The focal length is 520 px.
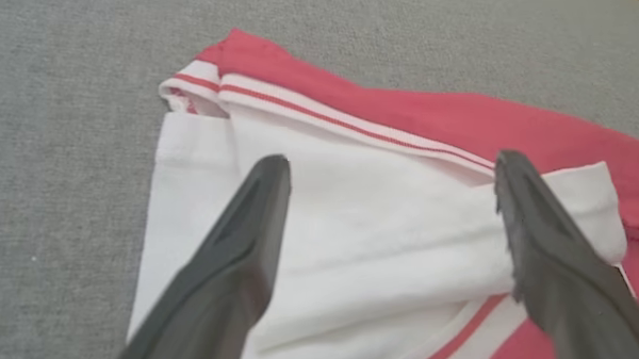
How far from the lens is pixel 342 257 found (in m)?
0.168

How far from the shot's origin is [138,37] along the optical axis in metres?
0.226

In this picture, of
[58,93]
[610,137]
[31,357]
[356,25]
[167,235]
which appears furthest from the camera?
[356,25]

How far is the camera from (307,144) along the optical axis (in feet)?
0.614

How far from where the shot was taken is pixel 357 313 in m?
0.159

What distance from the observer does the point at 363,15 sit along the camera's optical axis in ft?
0.919

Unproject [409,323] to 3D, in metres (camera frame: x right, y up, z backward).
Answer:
(0.028, -0.044, -0.162)

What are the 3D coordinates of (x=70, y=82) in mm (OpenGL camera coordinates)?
(-92, 36, -203)

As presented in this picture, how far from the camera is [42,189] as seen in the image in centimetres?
17.6

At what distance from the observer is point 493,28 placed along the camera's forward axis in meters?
0.311

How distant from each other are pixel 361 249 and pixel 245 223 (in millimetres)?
86

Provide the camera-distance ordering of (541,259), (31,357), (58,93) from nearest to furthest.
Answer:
(541,259), (31,357), (58,93)

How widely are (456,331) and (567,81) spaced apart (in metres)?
0.197

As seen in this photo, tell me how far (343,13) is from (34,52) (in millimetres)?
144

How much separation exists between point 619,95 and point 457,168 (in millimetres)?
176

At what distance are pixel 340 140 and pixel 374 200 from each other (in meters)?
0.029

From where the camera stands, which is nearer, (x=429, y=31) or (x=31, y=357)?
(x=31, y=357)

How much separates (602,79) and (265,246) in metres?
0.298

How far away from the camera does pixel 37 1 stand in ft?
0.739

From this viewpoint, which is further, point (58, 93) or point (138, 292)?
point (58, 93)

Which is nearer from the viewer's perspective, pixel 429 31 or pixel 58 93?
pixel 58 93

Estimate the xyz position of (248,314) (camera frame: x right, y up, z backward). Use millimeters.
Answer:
(-10, -20, -83)

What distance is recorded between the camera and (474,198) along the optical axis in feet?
0.594
